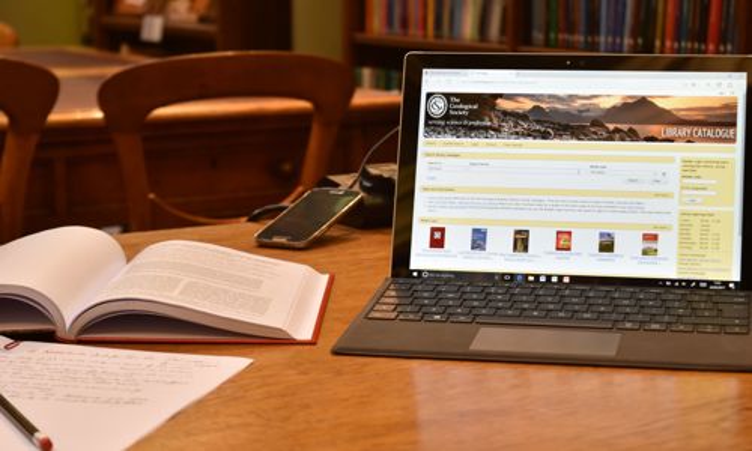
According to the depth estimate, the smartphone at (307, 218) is 6.2ft from the camera.
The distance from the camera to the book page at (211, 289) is 5.3ft.
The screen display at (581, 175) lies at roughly 5.4ft from the camera.
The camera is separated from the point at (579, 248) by 5.4ft.
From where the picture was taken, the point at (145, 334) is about 5.2ft away.
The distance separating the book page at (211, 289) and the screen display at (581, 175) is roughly 1.1ft.
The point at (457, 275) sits 5.4ft from the camera.
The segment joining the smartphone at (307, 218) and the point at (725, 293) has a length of 1.5ft.
